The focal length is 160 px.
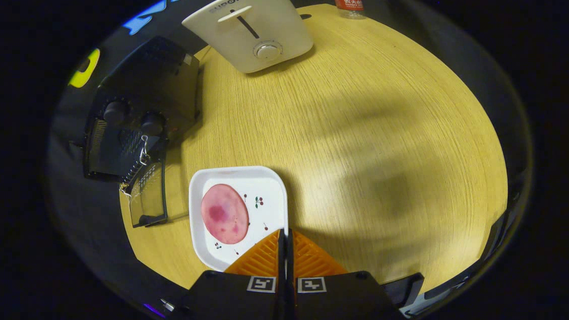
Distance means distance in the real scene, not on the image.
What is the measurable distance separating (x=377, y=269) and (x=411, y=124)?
0.171 meters

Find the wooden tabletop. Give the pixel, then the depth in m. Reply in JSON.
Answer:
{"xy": [367, 133], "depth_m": 0.142}

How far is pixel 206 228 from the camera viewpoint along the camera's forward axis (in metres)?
0.184

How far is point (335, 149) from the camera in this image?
151 mm

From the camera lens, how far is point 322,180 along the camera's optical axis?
148mm

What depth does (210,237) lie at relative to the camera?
183mm

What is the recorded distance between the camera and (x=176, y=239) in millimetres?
223

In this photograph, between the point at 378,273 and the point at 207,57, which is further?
the point at 207,57

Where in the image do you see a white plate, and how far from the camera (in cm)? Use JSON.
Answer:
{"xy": [271, 187], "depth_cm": 16.6}

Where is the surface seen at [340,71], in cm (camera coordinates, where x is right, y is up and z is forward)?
(7.1, 13.3, 17.2)

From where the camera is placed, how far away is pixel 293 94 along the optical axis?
0.189 metres

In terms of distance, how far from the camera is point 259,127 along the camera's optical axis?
0.195 m

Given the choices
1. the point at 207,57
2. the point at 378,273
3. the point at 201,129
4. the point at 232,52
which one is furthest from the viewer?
the point at 207,57

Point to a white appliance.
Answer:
(251, 26)

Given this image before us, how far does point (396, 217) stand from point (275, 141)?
6.06 inches

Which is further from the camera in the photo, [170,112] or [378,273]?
[170,112]

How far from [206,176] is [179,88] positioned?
0.196m

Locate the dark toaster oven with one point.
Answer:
(140,113)

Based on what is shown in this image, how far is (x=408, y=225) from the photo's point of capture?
4.10 inches

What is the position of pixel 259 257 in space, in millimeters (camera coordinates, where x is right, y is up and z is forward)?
(-18, -79, 94)
